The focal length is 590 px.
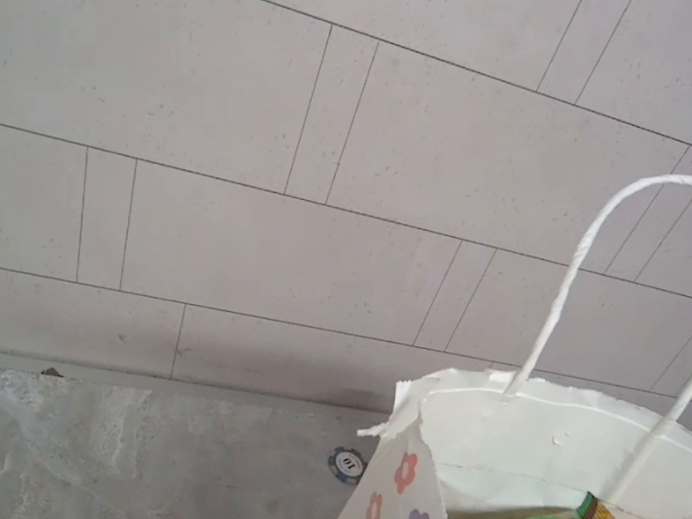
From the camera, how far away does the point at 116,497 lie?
0.440 meters

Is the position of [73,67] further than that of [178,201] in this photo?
No

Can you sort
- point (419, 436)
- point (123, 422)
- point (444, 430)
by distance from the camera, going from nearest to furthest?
1. point (419, 436)
2. point (444, 430)
3. point (123, 422)

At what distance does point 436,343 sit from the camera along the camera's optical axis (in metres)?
0.638

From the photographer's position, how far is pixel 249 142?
19.42 inches

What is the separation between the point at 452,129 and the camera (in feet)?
1.699

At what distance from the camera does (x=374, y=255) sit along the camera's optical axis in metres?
0.569

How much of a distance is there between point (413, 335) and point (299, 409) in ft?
0.464

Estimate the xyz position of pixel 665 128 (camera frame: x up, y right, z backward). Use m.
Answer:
(0.104, 0.281, -0.551)

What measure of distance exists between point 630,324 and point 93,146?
22.60 inches

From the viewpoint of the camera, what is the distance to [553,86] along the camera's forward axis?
51.3cm

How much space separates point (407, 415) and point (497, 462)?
8.2cm

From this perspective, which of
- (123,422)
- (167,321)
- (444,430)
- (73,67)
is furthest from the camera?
(167,321)

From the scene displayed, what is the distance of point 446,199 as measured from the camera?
55.1 centimetres

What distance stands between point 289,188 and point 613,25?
0.935 ft

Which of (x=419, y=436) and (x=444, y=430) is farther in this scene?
(x=444, y=430)

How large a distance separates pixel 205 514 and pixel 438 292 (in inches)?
11.76

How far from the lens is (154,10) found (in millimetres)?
434

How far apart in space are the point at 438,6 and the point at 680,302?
418 millimetres

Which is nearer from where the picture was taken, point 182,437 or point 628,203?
point 182,437

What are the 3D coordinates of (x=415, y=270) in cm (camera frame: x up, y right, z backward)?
(-1.4, 6.6, -58.6)

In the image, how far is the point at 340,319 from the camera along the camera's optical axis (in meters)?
0.601

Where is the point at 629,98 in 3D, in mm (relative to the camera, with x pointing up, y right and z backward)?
(124, 239, -529)
